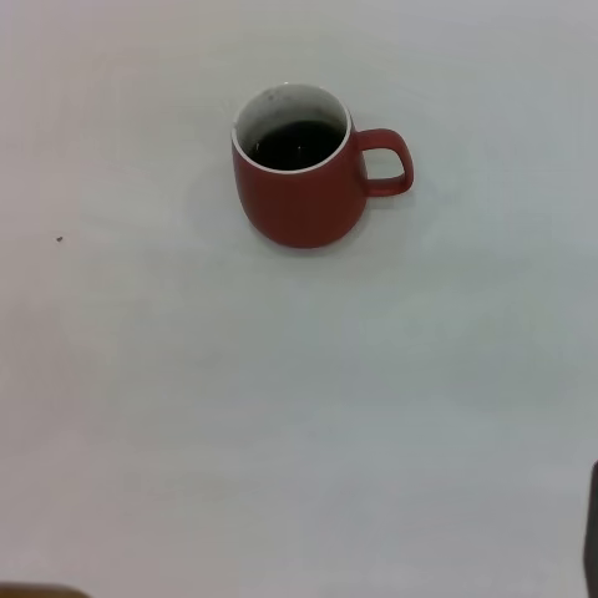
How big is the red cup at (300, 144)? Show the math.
Real size ~ 11.2 cm
Endpoints: (263, 92), (356, 222)
Size in pixels = sqrt((356 - 263)**2 + (222 - 92)**2) = 160 px
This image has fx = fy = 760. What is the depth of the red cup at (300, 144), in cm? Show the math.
Depth = focal length * real size / size in pixels = 760 * 11.2 / 160 = 53.2 cm
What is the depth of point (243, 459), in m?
0.487
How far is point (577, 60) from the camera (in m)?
0.661
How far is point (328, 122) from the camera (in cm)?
53.4
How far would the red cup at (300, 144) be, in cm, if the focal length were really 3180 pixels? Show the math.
Depth = focal length * real size / size in pixels = 3180 * 11.2 / 160 = 222.6 cm
